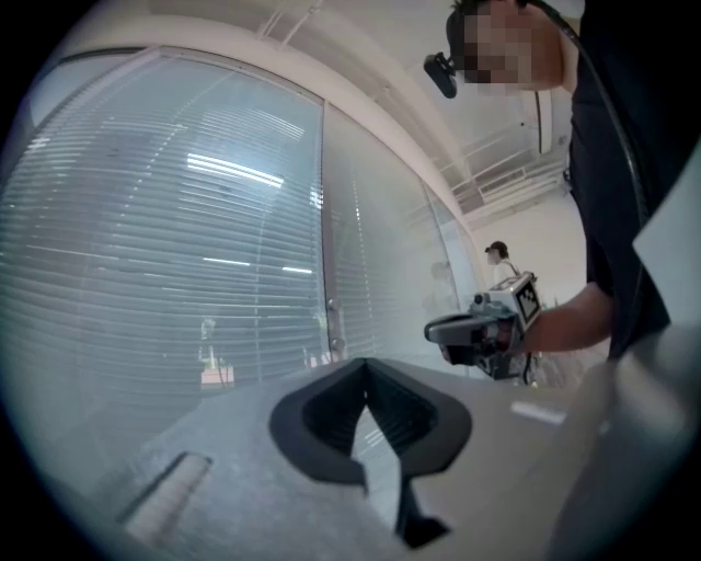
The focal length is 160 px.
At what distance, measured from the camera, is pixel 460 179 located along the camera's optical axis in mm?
2345

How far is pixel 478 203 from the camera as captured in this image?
2.415 m

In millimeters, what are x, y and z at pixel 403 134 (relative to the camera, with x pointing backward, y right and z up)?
(-1524, 550, 1657)

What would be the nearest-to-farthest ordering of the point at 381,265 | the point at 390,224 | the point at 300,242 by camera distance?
1. the point at 300,242
2. the point at 381,265
3. the point at 390,224

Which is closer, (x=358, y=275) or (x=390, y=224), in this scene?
(x=358, y=275)

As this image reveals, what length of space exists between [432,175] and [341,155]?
1631 millimetres

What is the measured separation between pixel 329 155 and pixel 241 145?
0.329m

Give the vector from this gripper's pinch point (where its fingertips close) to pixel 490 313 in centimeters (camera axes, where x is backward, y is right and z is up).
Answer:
(-10.0, 19.7, -0.3)

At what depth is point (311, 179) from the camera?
479 mm

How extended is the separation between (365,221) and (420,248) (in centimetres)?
40.4

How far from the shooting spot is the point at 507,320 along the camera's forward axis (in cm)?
18.1

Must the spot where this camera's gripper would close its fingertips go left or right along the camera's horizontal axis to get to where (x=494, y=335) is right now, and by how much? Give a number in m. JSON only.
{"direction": "right", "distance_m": 0.190}

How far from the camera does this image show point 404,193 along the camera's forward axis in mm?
951

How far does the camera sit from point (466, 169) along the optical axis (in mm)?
2126

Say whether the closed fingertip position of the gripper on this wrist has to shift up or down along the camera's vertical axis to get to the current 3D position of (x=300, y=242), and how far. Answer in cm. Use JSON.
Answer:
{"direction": "up", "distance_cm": 14.2}

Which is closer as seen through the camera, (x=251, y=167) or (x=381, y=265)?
(x=251, y=167)

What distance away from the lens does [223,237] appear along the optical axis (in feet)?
0.950

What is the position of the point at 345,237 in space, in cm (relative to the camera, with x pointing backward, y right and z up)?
(-50.2, -3.2, 12.4)

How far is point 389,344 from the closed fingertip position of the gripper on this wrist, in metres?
0.432

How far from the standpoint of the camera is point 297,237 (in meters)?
0.404

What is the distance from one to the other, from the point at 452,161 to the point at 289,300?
9.847ft

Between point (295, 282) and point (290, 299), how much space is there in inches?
1.68

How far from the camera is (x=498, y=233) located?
234.4cm

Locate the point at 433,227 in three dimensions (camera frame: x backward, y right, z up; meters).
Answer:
(-1.120, 0.563, 0.365)

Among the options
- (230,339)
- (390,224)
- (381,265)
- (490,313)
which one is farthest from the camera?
(390,224)

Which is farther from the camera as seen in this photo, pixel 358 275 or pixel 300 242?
pixel 358 275

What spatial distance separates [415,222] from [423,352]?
697 mm
